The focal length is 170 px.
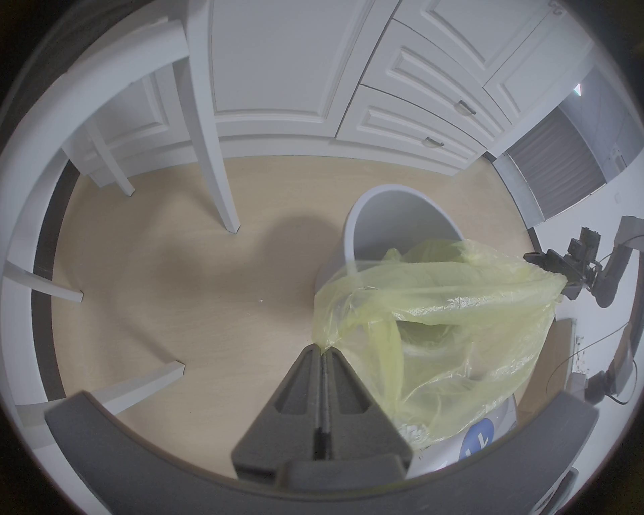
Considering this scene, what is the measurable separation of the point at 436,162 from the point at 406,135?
29.6 centimetres

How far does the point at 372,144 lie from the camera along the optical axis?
50.6 centimetres

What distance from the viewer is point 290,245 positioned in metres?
0.405

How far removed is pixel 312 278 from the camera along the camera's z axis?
394mm

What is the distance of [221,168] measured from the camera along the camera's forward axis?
0.693ft

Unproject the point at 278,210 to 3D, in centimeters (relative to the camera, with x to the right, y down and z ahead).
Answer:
(-11.1, -12.1, 42.7)

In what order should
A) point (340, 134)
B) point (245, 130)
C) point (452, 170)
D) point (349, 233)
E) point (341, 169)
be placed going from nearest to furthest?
point (349, 233) → point (245, 130) → point (340, 134) → point (341, 169) → point (452, 170)

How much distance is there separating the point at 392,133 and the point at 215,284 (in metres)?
0.673

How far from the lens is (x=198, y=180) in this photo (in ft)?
1.284

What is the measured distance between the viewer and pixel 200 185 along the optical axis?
0.389 meters

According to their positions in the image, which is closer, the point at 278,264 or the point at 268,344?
the point at 268,344

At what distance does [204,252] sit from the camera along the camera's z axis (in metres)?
0.343

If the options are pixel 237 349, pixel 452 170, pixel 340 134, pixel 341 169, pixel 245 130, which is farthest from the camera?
pixel 452 170

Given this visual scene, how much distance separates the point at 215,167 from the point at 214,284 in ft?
0.778

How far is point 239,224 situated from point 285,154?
28.4cm

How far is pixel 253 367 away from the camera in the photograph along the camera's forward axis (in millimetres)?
298

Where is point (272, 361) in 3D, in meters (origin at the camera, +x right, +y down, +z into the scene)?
(-0.100, 0.210, 0.313)

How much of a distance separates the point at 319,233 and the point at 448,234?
0.288 m

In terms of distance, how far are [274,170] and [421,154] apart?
584 millimetres

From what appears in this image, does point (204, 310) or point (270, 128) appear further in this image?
point (270, 128)

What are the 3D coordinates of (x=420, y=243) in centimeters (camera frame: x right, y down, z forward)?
(18.0, -2.5, 29.1)

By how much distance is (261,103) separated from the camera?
307mm

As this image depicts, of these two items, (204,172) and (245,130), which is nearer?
(204,172)
